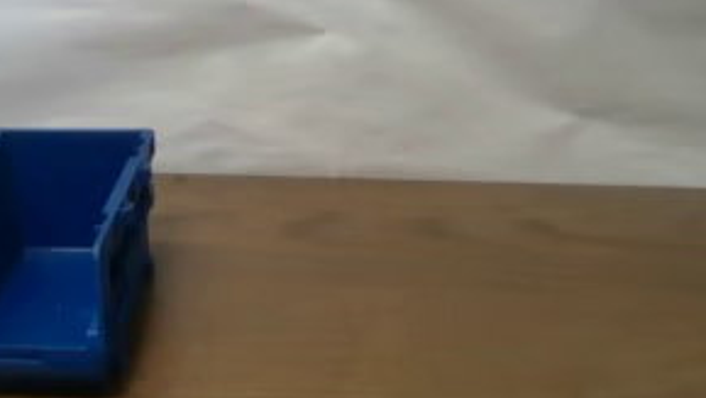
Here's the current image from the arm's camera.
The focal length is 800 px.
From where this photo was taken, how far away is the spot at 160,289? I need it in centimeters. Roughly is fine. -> 46
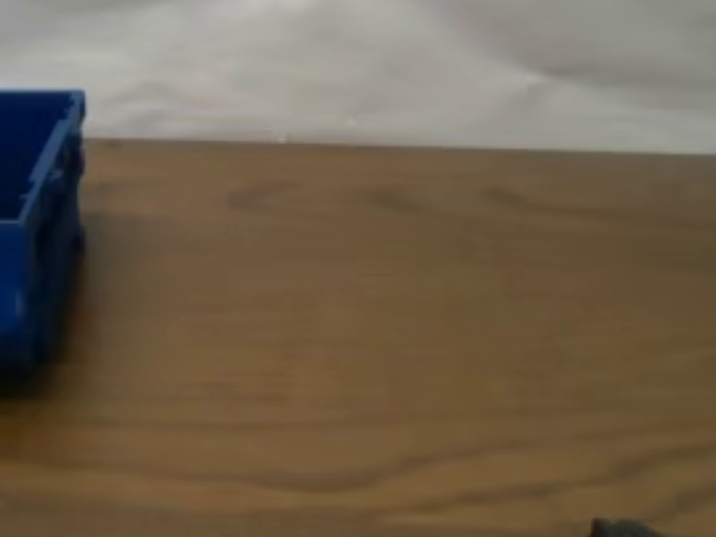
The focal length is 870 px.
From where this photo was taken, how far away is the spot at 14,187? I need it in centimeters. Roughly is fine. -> 46
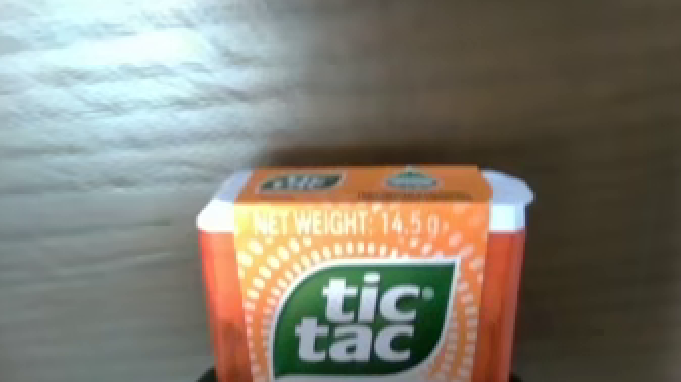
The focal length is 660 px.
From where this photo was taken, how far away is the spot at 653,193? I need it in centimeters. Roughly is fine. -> 11
